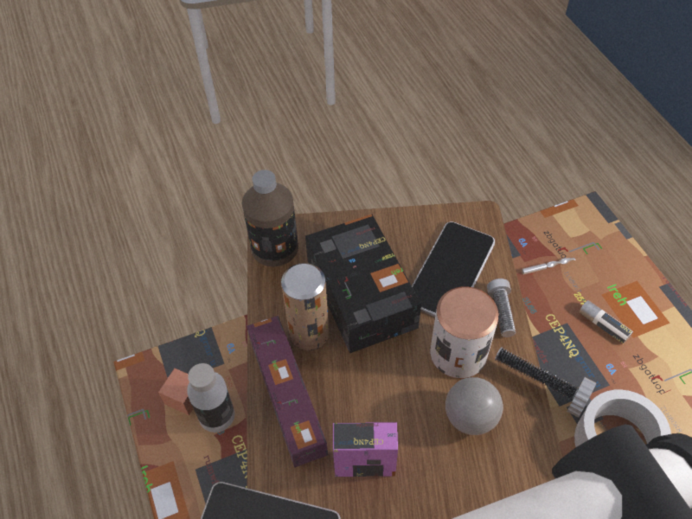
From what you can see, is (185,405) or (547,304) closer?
(185,405)

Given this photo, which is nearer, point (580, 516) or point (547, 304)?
point (580, 516)

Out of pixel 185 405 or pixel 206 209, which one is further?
pixel 206 209

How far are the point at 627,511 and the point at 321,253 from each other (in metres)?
0.56

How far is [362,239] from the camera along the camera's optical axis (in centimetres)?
101.3

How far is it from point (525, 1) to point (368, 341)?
216.0cm

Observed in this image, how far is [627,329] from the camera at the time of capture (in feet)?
3.19

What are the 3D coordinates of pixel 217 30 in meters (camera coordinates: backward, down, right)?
(-2.677, -0.825, -0.463)

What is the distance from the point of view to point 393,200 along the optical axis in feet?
7.22

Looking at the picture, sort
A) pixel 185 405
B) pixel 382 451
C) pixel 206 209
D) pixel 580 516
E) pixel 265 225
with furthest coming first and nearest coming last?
pixel 206 209, pixel 265 225, pixel 185 405, pixel 382 451, pixel 580 516

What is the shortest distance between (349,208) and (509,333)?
4.106 feet

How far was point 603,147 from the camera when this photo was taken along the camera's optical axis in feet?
7.58

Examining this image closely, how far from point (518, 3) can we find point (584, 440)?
2.23 m

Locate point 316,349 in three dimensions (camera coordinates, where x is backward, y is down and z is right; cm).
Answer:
(-98.2, 11.8, -3.9)

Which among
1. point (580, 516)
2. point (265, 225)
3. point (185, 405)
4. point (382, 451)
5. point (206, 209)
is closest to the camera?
point (580, 516)

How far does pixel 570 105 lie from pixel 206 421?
1904 mm

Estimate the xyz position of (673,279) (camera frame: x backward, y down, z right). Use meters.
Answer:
(-2.020, 0.055, 0.891)

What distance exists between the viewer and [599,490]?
0.54 meters

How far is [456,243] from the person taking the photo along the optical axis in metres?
1.07

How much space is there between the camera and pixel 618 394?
2.926 feet

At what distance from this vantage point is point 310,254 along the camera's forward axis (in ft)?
3.38

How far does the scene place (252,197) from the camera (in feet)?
3.21

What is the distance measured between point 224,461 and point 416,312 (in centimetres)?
30.4
